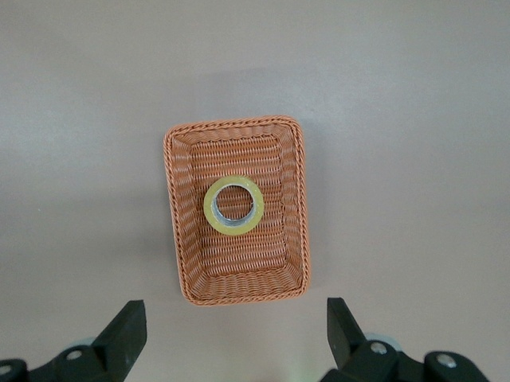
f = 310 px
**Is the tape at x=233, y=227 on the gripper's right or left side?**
Left.

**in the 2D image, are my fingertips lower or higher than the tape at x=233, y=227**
Lower.

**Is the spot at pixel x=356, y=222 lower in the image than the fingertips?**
No.

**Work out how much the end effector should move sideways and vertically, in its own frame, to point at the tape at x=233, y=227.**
2.9 centimeters left; 5.2 centimeters down.

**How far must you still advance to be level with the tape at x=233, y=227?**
About 40.6 centimeters.

